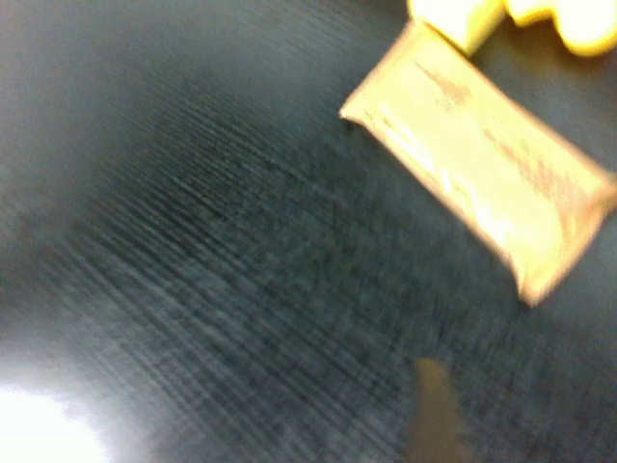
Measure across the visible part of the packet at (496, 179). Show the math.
True size ~ 13.7 cm
Edge pixels: (368, 76), (584, 250)
Apparent size = sqrt((584 - 368)**2 + (250 - 76)**2) = 277 px
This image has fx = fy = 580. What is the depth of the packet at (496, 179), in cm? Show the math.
Distance = focal length * true size / apparent size = 580 * 13.7 / 277 = 28.7 cm
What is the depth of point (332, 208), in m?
0.30
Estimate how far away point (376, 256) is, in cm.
29.4
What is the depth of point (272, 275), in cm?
30.4
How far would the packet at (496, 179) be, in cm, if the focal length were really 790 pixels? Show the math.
Distance = focal length * true size / apparent size = 790 * 13.7 / 277 = 39.1 cm
